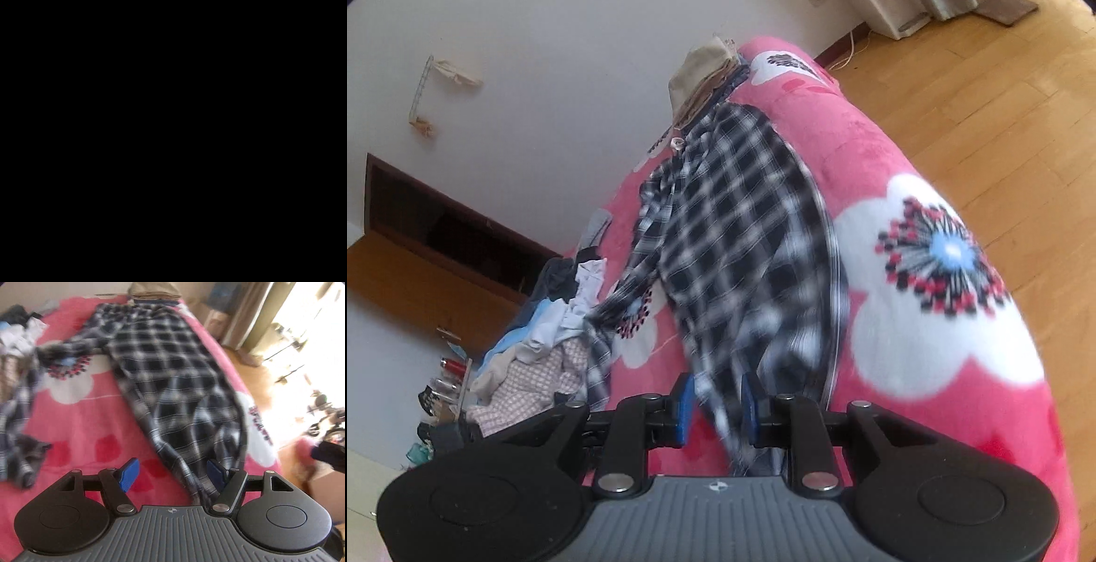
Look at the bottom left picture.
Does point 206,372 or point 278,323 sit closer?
point 206,372

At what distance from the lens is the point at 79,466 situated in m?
0.214

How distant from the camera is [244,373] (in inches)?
60.10

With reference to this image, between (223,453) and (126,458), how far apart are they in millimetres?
167

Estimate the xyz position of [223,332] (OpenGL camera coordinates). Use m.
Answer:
(0.584, 1.056, -1.538)

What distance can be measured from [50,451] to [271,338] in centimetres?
211.1

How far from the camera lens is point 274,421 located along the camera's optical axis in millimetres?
1281

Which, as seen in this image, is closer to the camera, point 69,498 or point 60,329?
point 69,498

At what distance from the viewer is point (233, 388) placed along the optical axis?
0.389 meters

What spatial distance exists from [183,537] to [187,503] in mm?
212

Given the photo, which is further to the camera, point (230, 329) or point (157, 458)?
point (230, 329)

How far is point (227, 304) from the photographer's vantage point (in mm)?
1187

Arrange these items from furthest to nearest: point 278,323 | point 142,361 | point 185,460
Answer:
1. point 278,323
2. point 142,361
3. point 185,460

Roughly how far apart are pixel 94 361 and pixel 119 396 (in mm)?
125

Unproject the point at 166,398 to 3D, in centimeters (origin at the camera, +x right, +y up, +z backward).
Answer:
(-1.1, 5.4, -31.7)

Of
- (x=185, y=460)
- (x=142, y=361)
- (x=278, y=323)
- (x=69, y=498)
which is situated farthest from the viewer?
(x=278, y=323)

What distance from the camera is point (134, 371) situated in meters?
0.327

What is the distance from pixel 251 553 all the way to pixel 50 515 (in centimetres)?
8.2

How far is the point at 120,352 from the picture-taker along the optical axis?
0.342 metres

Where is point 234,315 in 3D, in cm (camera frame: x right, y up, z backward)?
(62.1, 108.7, -123.3)

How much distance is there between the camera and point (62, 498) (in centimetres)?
6.1

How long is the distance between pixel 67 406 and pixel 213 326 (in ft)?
5.758

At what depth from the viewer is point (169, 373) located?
0.351m
